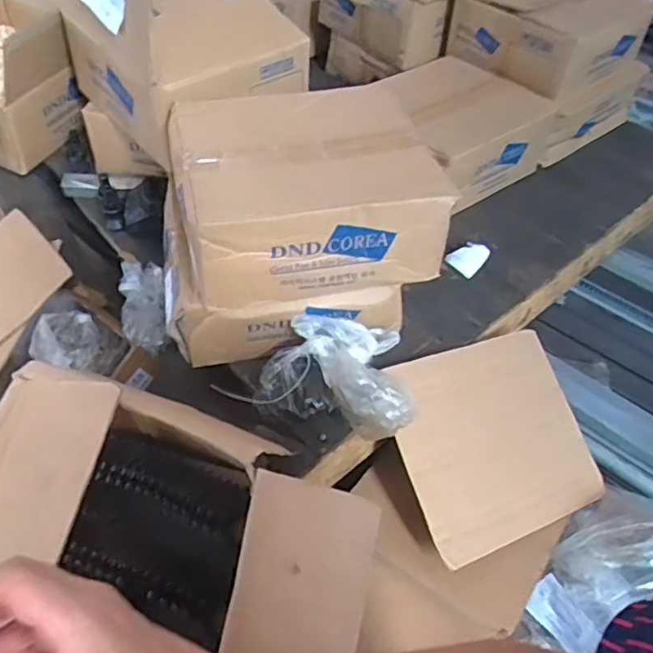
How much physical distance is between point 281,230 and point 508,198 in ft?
2.06

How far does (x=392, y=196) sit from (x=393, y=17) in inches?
28.56

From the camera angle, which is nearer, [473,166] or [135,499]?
[135,499]

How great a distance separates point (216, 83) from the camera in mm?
888

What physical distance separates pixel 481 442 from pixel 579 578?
7.94 inches

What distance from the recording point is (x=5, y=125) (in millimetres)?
1019

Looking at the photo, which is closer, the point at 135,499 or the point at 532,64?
the point at 135,499

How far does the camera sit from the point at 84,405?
2.115 feet

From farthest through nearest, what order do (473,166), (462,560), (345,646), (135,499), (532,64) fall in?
1. (532,64)
2. (473,166)
3. (462,560)
4. (135,499)
5. (345,646)

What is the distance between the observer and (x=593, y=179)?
1.22 meters

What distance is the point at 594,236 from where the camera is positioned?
3.532ft

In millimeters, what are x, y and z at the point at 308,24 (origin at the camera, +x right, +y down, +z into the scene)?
(-45, -737, 1440)

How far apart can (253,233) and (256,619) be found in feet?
1.28

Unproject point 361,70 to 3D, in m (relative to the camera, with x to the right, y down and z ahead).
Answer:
(0.081, -0.598, 1.385)

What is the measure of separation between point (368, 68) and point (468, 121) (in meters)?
0.45

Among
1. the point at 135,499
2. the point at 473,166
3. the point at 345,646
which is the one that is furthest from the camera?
the point at 473,166

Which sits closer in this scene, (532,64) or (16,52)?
(16,52)

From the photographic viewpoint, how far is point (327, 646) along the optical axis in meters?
0.59

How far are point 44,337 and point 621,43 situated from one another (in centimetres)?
122.9

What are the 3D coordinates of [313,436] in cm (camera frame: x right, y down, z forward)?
(-1.6, 14.0, 77.5)

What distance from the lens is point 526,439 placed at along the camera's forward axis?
887mm

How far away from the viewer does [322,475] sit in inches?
31.20

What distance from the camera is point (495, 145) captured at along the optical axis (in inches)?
40.83
